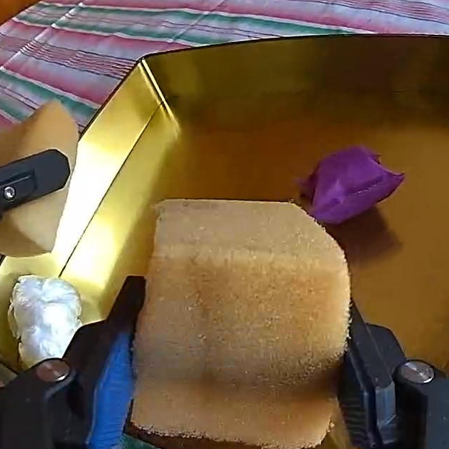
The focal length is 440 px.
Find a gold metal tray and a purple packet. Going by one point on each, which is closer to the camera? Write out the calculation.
Gold metal tray: at (225, 119), depth ≈ 35.8 cm
Purple packet: at (350, 179), depth ≈ 23.5 cm
Comparison: 23.5 < 35.8
Closer: purple packet
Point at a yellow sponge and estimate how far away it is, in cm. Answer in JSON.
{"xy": [244, 318], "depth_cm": 9.0}
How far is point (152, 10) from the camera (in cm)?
57.2
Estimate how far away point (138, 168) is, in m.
0.351
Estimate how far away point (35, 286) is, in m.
0.254
